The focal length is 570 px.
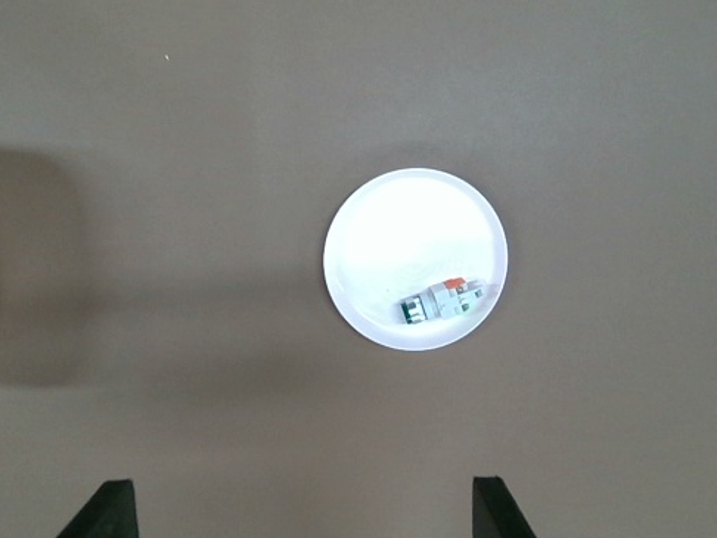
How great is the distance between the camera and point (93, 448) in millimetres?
622

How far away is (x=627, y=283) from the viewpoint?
599 millimetres

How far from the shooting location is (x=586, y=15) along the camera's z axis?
564 millimetres

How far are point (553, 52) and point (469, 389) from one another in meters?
0.354

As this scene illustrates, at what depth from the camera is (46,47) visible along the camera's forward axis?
22.25 inches

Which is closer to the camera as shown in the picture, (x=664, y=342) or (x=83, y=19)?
(x=83, y=19)

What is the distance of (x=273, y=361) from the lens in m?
0.609

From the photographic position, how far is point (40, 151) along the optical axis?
0.579 meters

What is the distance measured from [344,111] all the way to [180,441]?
1.301ft

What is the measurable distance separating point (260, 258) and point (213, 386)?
0.494ft

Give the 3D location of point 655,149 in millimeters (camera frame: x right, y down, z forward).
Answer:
(299, -120, 581)

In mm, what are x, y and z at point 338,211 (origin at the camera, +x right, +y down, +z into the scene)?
(-21, -59, 589)

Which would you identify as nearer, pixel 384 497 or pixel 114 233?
pixel 114 233

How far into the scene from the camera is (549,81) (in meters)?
0.572

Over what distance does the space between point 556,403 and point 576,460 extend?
0.071m

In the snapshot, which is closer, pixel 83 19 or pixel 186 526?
pixel 83 19

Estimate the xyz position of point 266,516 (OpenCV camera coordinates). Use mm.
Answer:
(-104, 280, 633)

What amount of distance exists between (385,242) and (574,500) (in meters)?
0.357

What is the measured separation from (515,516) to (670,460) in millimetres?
609

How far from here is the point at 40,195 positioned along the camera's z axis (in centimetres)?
58.4

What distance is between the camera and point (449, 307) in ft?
1.857
